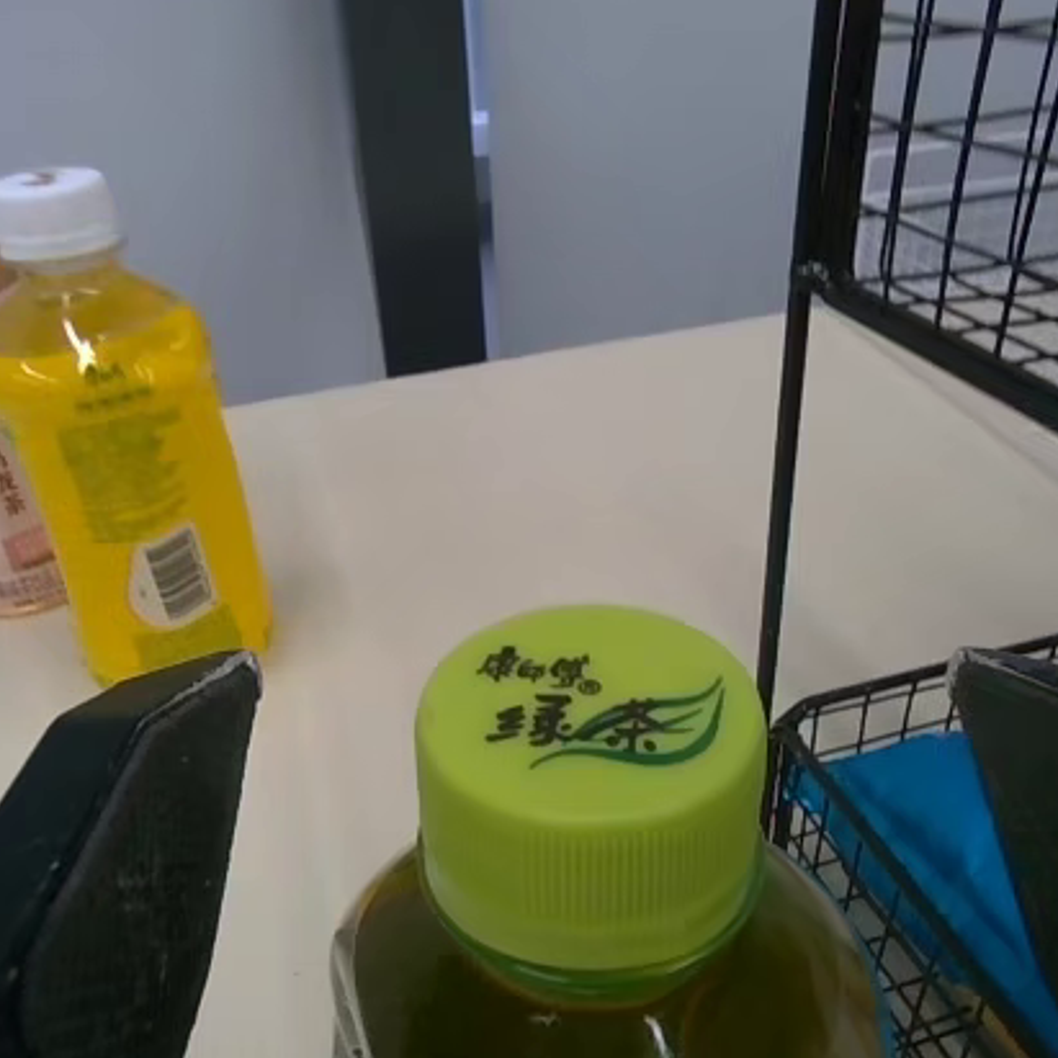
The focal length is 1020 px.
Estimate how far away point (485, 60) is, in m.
0.590
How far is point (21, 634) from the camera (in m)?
0.350
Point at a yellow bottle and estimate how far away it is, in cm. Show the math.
Pixel: (93, 359)
Edge pixels: (13, 442), (218, 393)
Apparent size = √((218 - 13)² + (442 - 393)²) = 211 px
True size ≈ 5.4 cm
Depth = focal length × true size / apparent size = 1020 × 5.4 / 211 = 26.1 cm
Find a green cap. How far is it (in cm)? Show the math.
Pixel: (590, 737)
Edge pixels: (590, 606), (590, 969)
Apparent size = 969 - 606 = 363 px
True size ≈ 3.0 cm
Depth = focal length × true size / apparent size = 1020 × 3.0 / 363 = 8.4 cm
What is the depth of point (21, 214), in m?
0.245
